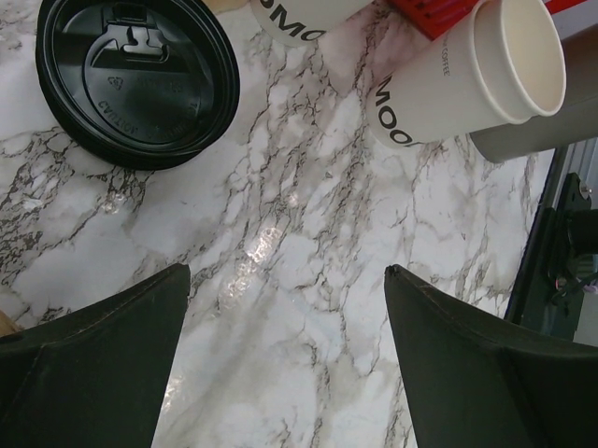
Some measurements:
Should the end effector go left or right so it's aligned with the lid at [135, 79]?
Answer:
left
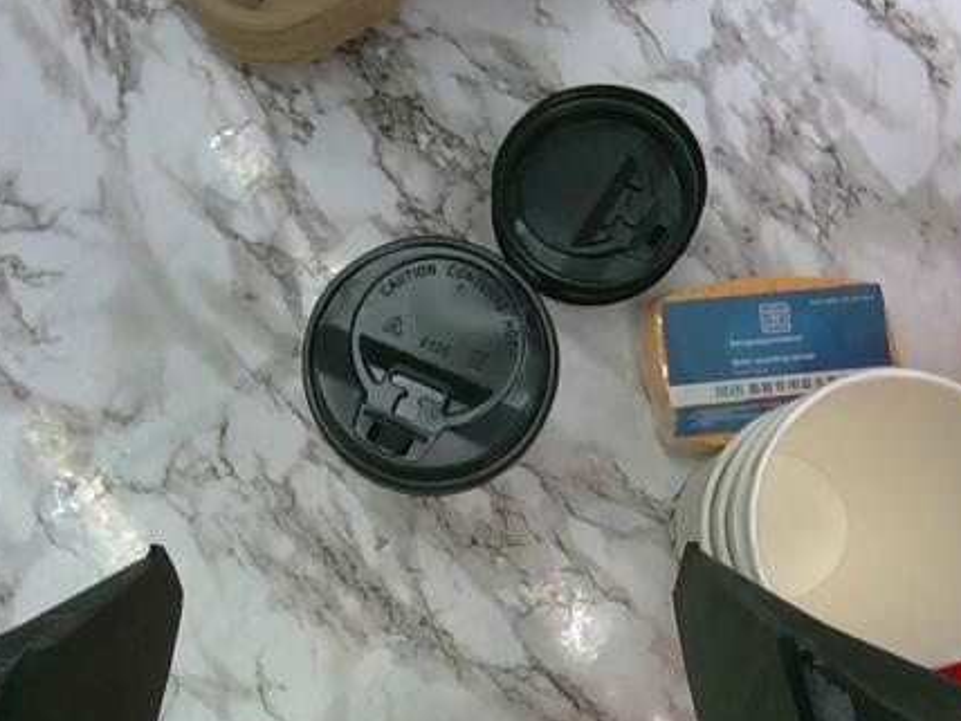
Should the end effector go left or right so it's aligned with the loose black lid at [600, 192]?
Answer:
right
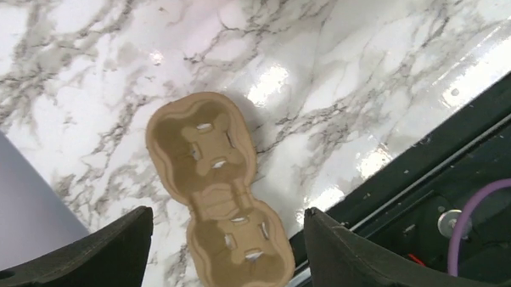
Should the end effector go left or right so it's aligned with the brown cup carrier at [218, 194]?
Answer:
left
